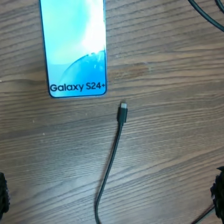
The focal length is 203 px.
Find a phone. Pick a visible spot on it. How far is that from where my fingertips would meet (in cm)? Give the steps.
Where the fingertips would meet: pixel (103, 184), depth ≈ 9.5 cm
Phone: pixel (73, 46), depth ≈ 24.5 cm
Ahead = object depth - fingertip depth = 24.5 - 9.5 = 15.0 cm
Right of the fingertips ≈ -3.7 cm
Down from the fingertips ≈ -11.4 cm
Distance = sqrt(ahead^2 + right^2 + down^2) = sqrt(15.0^2 + (-3.7)^2 + (-11.4)^2) = 19.2 cm
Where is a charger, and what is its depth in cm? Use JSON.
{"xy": [116, 140], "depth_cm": 29.7}
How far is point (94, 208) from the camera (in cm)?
32.8
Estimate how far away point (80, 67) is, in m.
0.253
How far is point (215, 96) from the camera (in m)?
0.301
